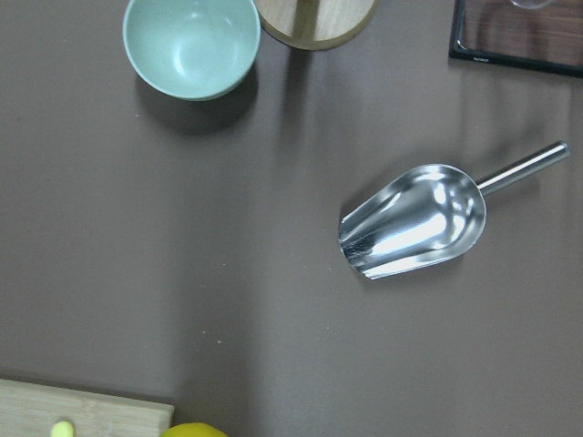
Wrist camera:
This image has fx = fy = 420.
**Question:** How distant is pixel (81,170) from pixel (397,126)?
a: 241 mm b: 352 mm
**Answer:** b

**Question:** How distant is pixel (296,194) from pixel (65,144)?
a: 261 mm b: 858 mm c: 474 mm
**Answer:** a

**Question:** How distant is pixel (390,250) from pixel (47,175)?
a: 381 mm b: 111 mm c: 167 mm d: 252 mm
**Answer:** a

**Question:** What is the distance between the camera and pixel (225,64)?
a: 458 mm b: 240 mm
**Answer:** a

